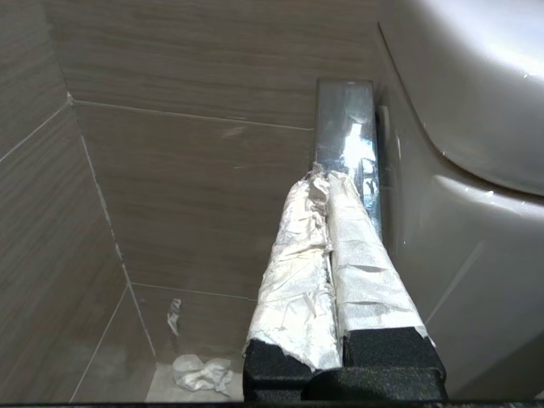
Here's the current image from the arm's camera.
<question>How distant is pixel [330, 35] from pixel [287, 129] in m?</question>
<answer>0.106 m</answer>
<question>Which has the larger distance to the camera, pixel [185, 111] or pixel [330, 35]?</question>
<answer>Pixel [185, 111]</answer>
<question>I'm wondering how far pixel [230, 66] is from pixel [276, 143]. Answer in m.</question>
<answer>0.095 m</answer>
<question>Find the depth of pixel [276, 143]. Answer in m.</question>
<answer>0.414 m</answer>
<question>I want to know how far pixel [230, 66] is from the camera. Answer in m.</question>
<answer>0.367 m</answer>
